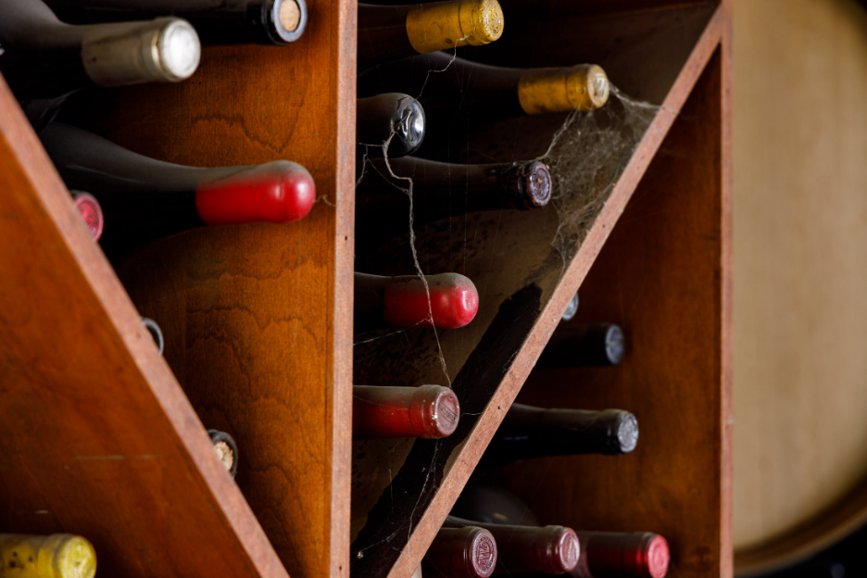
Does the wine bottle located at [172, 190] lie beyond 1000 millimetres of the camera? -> No.
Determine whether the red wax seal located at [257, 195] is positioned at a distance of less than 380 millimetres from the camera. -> No.
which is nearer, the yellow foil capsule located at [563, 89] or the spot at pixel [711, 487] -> yellow foil capsule located at [563, 89]
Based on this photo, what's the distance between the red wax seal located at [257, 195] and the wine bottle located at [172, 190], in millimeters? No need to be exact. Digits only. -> 67
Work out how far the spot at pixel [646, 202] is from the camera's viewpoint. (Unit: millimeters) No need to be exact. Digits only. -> 1102
